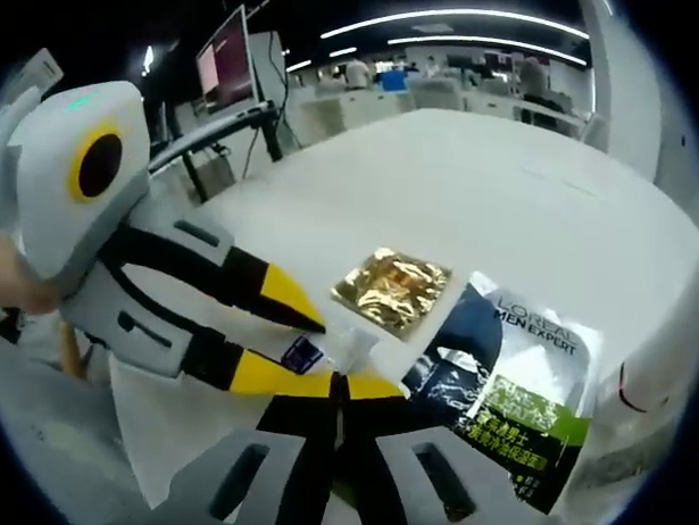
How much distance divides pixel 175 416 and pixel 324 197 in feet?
0.91

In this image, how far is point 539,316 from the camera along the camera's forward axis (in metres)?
0.12

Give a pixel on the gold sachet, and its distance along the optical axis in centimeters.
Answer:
[392,286], 16.7 centimeters

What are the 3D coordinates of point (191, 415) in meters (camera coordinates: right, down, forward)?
(-0.102, 0.100, 0.108)

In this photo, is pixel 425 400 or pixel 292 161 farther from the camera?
pixel 292 161

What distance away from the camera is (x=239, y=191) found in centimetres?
38.5

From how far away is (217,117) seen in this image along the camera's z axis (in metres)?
0.44

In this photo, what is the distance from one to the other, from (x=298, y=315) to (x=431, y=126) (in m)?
0.61

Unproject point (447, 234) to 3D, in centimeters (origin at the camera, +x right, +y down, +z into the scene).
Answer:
(8.6, -2.5, 20.0)

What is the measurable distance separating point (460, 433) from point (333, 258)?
0.16 metres

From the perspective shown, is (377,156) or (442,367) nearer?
(442,367)

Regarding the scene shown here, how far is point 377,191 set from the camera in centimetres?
27.9

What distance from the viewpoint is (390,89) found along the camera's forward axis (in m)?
2.07

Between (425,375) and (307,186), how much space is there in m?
0.29

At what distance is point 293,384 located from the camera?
9.0 centimetres

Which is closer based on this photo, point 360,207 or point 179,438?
point 179,438

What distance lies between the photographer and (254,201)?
1.088 feet

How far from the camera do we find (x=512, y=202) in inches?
8.80

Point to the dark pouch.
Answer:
(509, 384)

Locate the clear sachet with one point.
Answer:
[336,340]
